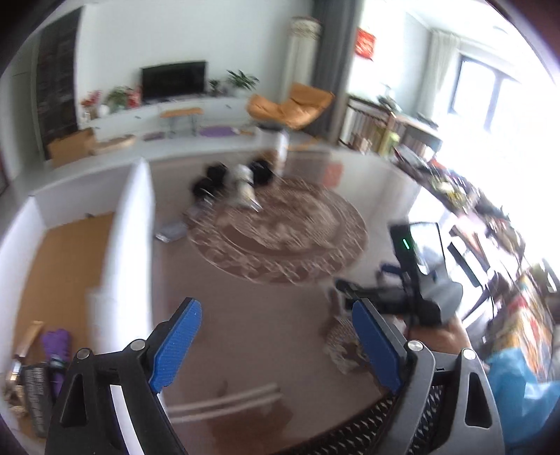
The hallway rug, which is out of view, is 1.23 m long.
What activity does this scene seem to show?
Possibly tidying items into a box
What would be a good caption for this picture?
A gripper's view of a bright living room with a patterned round area on the floor.
Tell me the distance from the viewpoint to point column 178, row 374.
Approximately 19.4 centimeters
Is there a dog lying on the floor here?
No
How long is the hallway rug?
1.23 m
